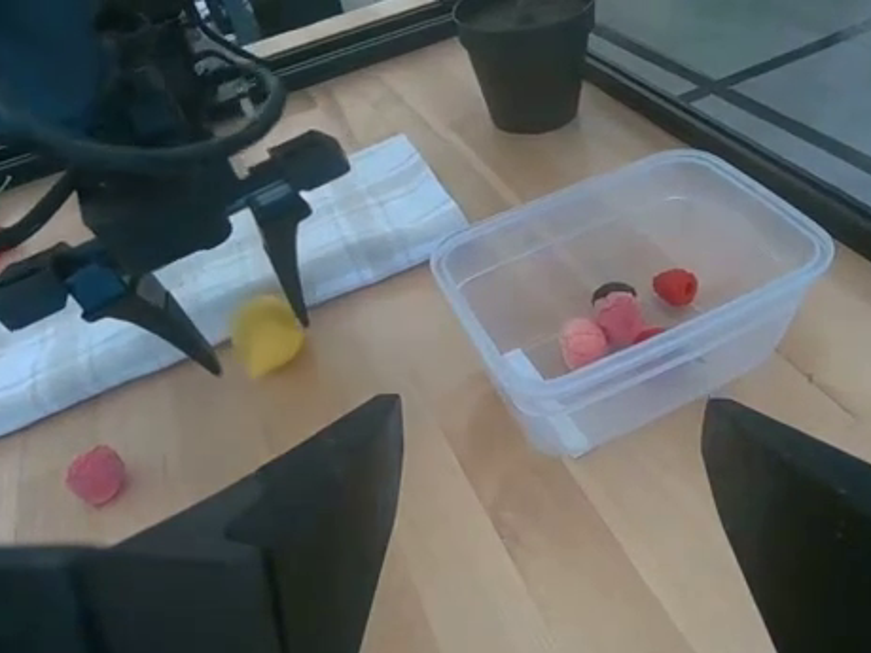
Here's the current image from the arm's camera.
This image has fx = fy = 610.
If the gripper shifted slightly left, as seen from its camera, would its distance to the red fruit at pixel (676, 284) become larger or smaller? Larger
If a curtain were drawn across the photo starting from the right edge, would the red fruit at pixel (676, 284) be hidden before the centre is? Yes
